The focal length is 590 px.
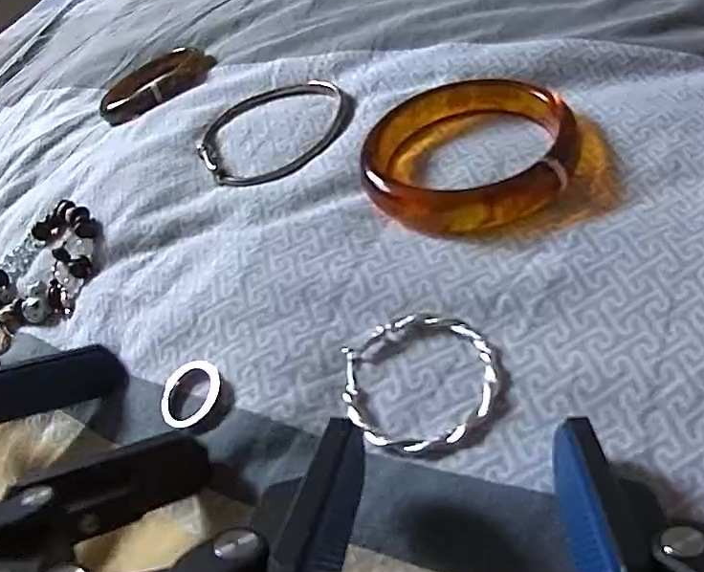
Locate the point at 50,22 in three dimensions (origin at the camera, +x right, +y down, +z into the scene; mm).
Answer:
(-367, -298, 574)

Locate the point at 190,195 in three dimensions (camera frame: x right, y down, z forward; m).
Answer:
(-0.068, -0.037, 0.237)

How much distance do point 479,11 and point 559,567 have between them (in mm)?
245

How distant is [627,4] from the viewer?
229 millimetres

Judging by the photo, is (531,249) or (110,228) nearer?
(531,249)

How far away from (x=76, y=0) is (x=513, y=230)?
67.4cm

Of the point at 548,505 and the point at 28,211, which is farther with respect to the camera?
the point at 28,211

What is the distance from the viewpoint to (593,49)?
21.0 cm

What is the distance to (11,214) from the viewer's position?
0.298 m

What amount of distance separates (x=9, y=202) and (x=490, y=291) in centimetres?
29.8

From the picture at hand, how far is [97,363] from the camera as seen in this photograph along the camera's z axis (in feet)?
0.603

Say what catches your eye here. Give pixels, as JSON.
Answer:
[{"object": "dark brown polished bangle", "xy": [155, 82]}, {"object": "thin plain silver wire bangle", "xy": [275, 135]}, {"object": "small silver ring", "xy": [191, 393]}, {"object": "twisted silver bracelet", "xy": [423, 398]}]

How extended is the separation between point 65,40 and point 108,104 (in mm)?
258

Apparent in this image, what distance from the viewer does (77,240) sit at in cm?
24.9

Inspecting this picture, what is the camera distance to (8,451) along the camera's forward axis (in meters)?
0.184

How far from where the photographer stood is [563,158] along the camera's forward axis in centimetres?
17.0

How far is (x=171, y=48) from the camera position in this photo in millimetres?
367

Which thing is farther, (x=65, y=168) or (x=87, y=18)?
(x=87, y=18)
